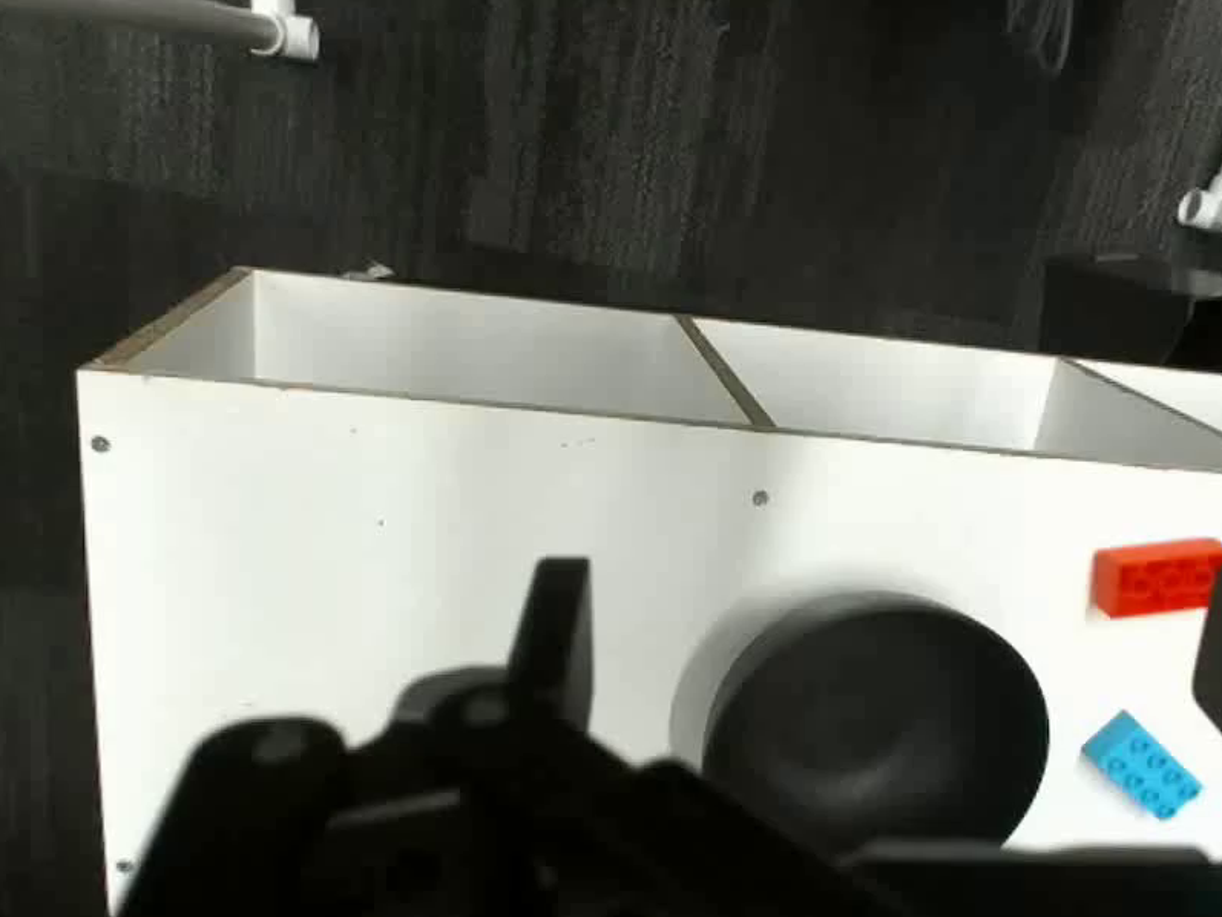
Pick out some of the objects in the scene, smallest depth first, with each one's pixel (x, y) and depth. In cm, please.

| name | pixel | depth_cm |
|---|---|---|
| black bowl | [845, 724] | 59.1 |
| blue toy brick | [1123, 750] | 61.7 |

